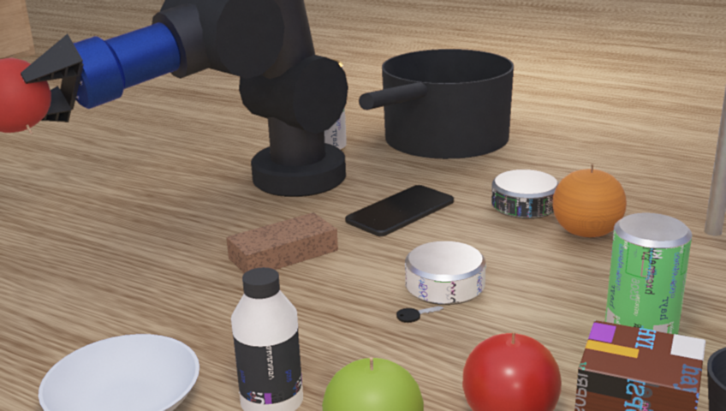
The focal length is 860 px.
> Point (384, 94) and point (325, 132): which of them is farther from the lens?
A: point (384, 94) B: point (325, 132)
B
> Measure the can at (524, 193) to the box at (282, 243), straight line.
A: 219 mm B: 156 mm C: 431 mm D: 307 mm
D
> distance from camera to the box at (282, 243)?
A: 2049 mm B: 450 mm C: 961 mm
C
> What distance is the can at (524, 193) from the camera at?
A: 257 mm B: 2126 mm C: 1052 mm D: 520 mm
C
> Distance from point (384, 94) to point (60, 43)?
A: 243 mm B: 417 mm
B
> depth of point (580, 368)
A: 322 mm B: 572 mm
B
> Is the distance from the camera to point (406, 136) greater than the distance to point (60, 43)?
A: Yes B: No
A
